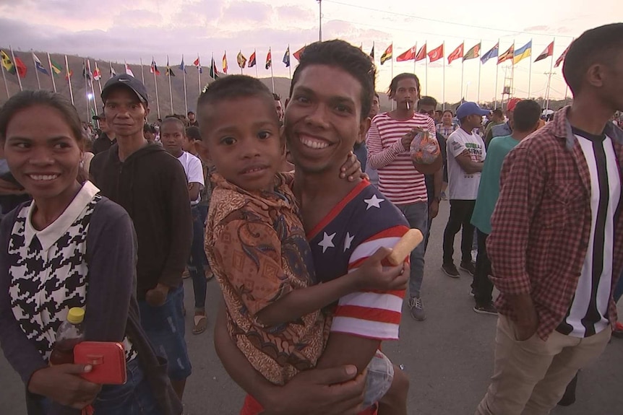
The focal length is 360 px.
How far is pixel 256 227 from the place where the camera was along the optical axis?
3.20ft

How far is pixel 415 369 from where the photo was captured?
3066 millimetres

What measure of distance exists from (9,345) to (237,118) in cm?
130

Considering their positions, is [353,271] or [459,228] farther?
[459,228]

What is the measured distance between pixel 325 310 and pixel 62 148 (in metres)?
1.24

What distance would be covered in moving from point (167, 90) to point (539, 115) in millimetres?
79380

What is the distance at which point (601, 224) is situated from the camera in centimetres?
165

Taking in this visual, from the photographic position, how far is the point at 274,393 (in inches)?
41.9

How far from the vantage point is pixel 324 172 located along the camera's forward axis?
124cm

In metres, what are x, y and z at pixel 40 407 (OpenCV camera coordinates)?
(-1.13, 0.83, 1.51)

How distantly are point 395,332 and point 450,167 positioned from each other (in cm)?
408

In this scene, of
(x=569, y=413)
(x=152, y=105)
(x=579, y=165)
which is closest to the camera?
(x=579, y=165)

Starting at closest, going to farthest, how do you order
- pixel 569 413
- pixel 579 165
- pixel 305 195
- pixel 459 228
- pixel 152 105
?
pixel 305 195 → pixel 579 165 → pixel 569 413 → pixel 459 228 → pixel 152 105

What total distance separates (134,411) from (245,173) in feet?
3.99

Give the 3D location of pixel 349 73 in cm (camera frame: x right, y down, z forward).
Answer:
(13, -44, 120)

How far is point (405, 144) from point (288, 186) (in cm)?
242

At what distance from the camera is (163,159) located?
2.42m

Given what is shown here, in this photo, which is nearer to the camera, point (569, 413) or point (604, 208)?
point (604, 208)

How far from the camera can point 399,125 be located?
144 inches

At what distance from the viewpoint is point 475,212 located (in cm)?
383

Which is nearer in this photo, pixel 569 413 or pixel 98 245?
pixel 98 245

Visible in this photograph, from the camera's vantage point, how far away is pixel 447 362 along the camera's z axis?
124 inches

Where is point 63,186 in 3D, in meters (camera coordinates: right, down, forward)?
(-1.01, -0.09, 1.48)
